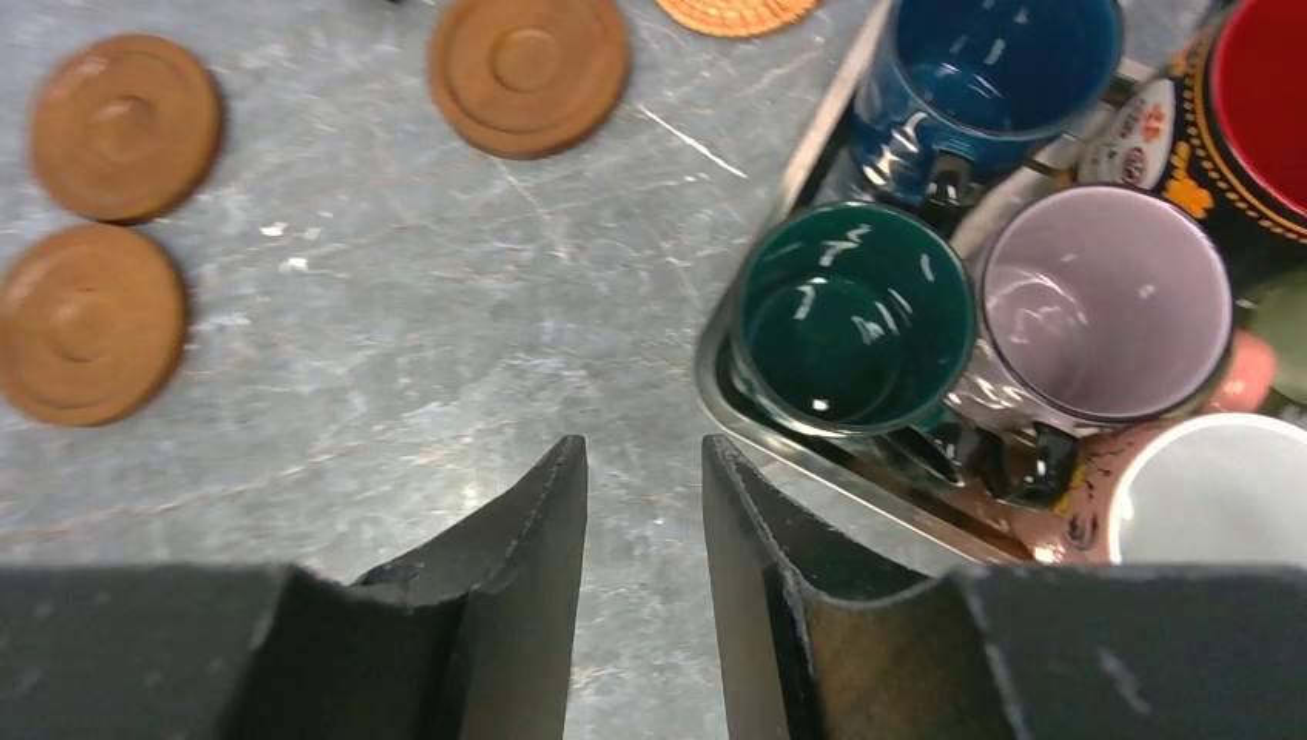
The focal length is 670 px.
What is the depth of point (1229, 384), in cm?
22.9
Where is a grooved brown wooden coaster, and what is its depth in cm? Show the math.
Pixel: (529, 62)
Edge pixels: (429, 79), (624, 79)
Apparent size = 624 - 429 = 195 px
Physical size ≈ 10.7 cm
Distance = focal length * physical size / apparent size = 670 * 10.7 / 195 = 36.8 cm
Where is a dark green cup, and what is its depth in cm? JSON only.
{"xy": [856, 312], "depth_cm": 31.2}
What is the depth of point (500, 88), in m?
0.355
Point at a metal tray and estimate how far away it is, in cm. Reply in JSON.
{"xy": [950, 515], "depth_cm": 31.0}
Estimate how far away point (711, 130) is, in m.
0.350
